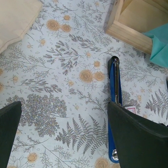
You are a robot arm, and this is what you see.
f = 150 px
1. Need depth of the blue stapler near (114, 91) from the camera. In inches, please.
about 16.2 inches
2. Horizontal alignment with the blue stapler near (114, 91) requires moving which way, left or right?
right
